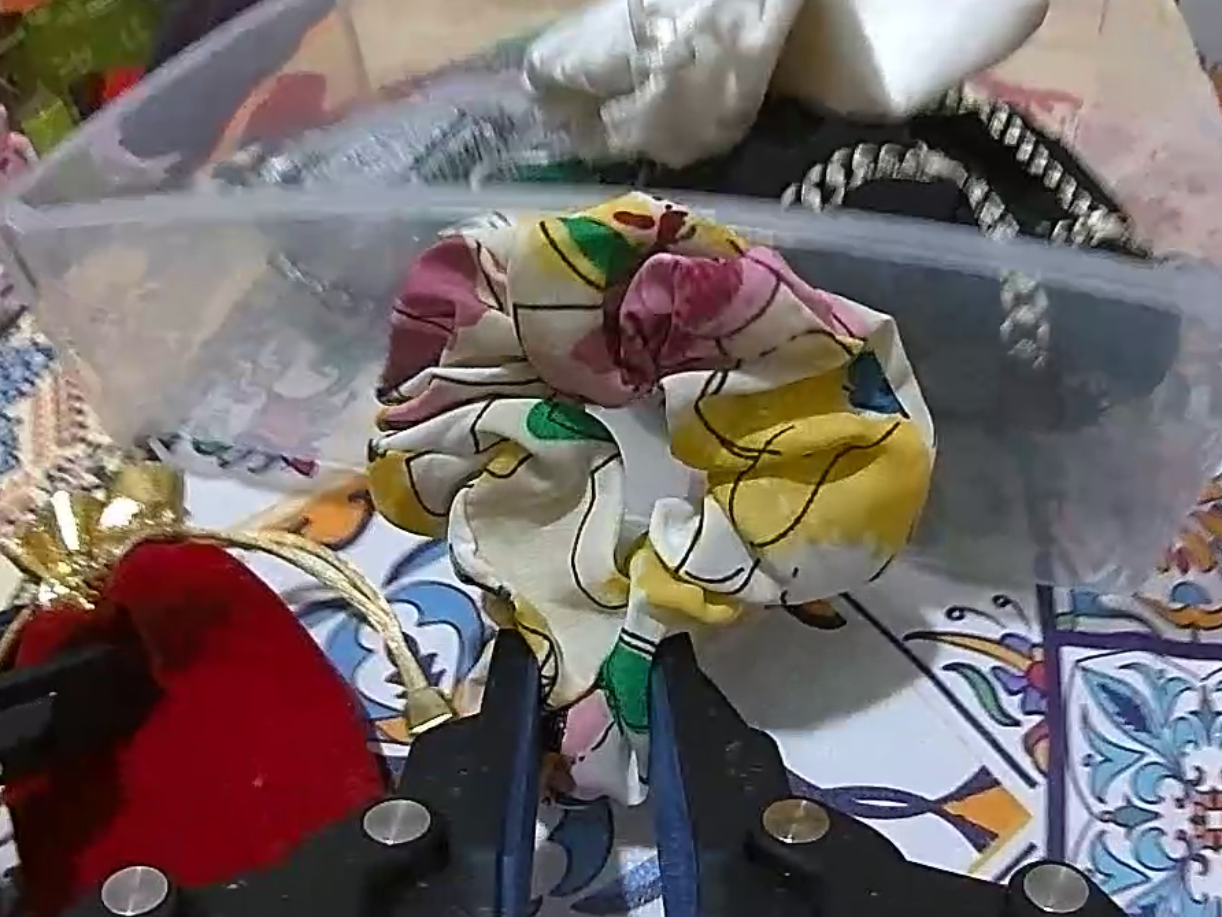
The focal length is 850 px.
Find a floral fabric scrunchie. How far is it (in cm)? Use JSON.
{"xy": [525, 329], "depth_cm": 10.6}
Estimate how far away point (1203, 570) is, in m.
0.137
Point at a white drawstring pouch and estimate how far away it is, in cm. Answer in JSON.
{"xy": [670, 69], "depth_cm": 11.7}
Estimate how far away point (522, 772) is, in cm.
8.9
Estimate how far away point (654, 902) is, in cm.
11.6
